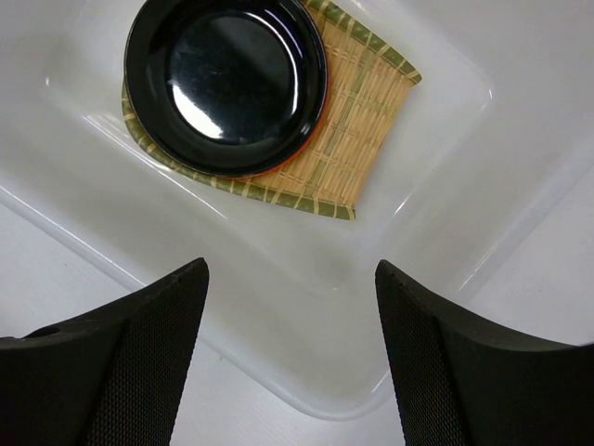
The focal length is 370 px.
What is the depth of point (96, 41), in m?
0.308
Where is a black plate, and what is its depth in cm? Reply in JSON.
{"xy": [227, 74], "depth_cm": 27.8}
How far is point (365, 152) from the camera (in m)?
0.297
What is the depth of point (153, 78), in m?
0.275
